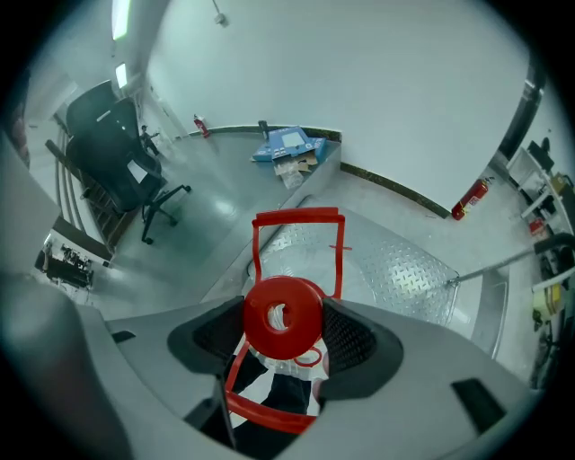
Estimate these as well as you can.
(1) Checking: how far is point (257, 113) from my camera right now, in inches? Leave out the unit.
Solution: 45.1
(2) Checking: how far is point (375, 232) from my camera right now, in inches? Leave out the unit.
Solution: 25.9
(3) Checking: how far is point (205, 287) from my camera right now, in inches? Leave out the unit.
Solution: 23.9
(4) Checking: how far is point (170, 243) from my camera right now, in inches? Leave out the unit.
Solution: 32.4
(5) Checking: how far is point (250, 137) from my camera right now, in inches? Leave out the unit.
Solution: 53.7
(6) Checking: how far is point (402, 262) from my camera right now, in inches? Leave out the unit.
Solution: 21.6
